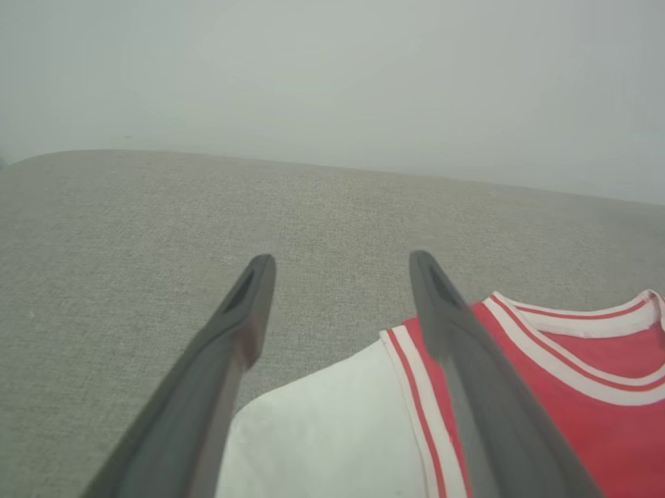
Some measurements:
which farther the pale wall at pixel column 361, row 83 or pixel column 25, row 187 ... the pale wall at pixel column 361, row 83
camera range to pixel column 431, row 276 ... 9.1 centimetres
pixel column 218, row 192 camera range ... 34.8 centimetres
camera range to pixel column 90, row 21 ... 48.3 centimetres
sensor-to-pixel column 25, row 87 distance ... 55.1 centimetres
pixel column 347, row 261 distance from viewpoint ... 27.0 centimetres
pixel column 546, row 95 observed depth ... 50.4 centimetres
